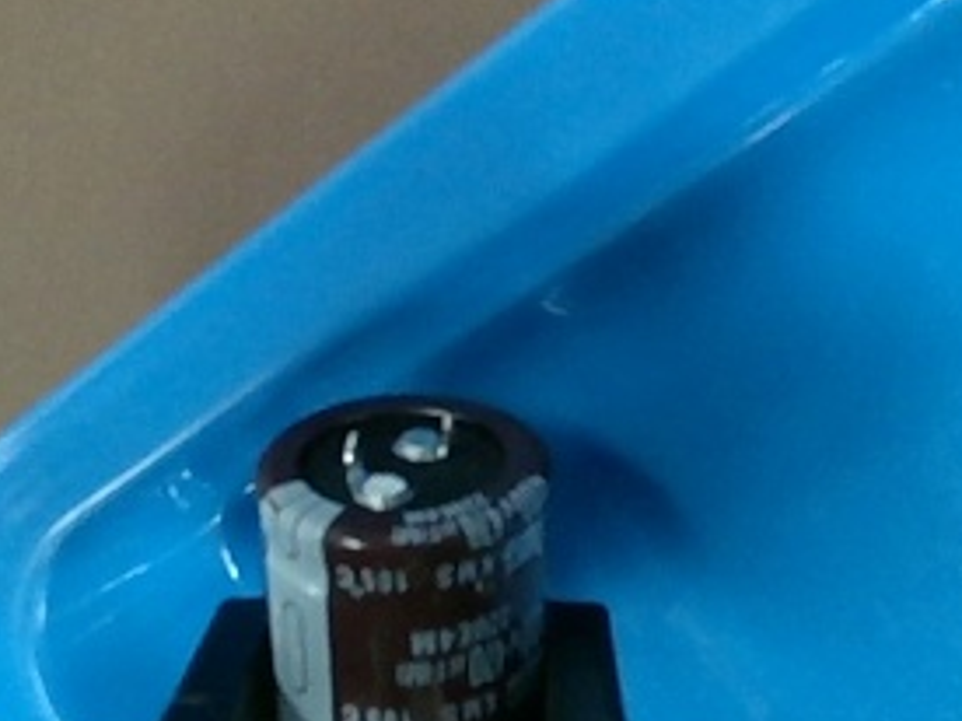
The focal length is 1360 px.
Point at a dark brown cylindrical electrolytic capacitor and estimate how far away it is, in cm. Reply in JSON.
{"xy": [397, 652], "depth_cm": 13.0}
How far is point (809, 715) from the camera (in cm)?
16.1
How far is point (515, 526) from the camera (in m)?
0.133
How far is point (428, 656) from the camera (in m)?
0.131
